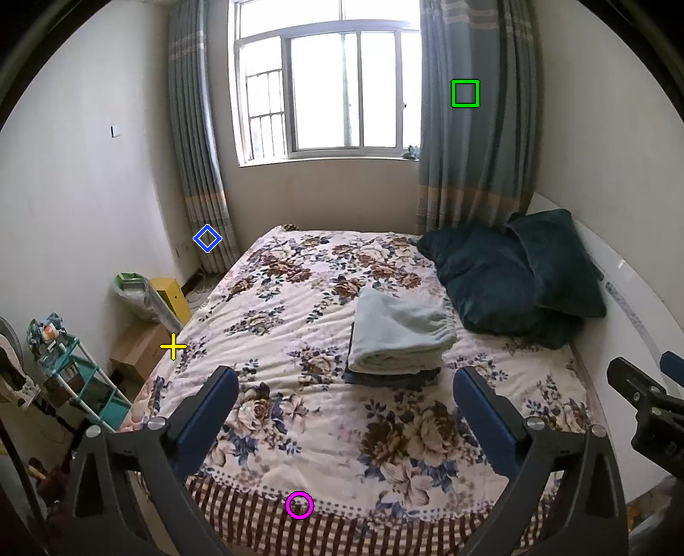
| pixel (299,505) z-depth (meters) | 0.57 |
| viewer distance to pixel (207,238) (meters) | 2.42 |
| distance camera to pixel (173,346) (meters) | 1.15 |
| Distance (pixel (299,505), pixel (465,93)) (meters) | 2.47 |
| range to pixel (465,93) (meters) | 1.37 |
